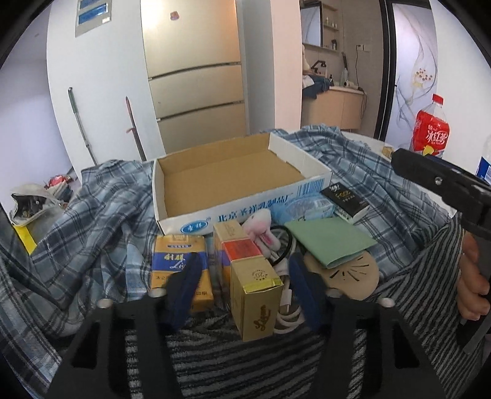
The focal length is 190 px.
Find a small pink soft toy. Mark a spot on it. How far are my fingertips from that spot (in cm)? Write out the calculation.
Where the fingertips would meet: pixel (245, 256), depth ≈ 13.1 cm
Small pink soft toy: pixel (256, 226), depth ≈ 18.3 cm
Forward = object depth - fingertip depth = 18.3 - 13.1 = 5.2 cm
Right of the fingertips ≈ 1.1 cm
Down from the fingertips ≈ -1.6 cm
Straight-line distance = sqrt(forward^2 + right^2 + down^2) = sqrt(5.2^2 + 1.1^2 + (-1.6)^2) = 5.6 cm
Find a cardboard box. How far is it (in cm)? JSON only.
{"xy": [256, 287], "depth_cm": 9.2}
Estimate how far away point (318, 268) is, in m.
0.155
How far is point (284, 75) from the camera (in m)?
1.026
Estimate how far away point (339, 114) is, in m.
1.363
